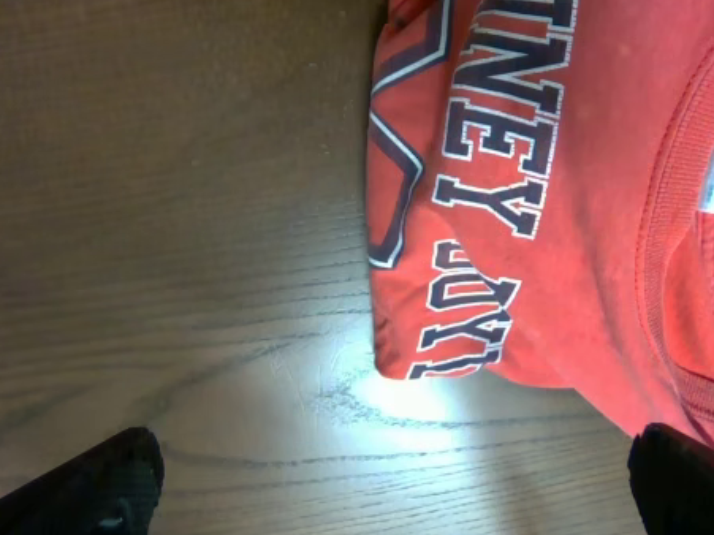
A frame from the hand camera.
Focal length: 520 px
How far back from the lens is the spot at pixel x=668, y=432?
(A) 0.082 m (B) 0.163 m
A
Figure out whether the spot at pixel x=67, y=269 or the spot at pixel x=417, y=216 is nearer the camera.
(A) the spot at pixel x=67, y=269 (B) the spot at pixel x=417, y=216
B
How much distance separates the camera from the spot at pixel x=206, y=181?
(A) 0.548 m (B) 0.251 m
B
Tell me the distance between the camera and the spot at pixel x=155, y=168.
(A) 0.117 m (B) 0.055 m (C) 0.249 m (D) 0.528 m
C
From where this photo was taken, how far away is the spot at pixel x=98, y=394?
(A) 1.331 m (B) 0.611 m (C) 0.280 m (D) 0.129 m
C
